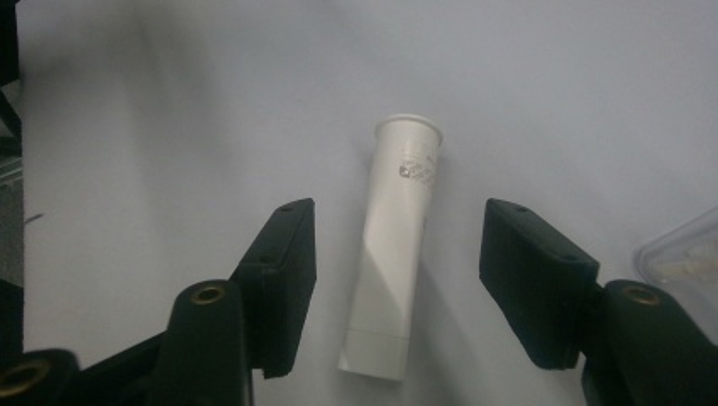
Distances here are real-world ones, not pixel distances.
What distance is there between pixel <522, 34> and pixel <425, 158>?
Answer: 10.1 cm
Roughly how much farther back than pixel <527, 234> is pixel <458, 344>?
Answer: 4.7 cm
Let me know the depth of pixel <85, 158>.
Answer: 17.4 cm
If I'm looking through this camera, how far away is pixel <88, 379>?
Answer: 5.5 cm
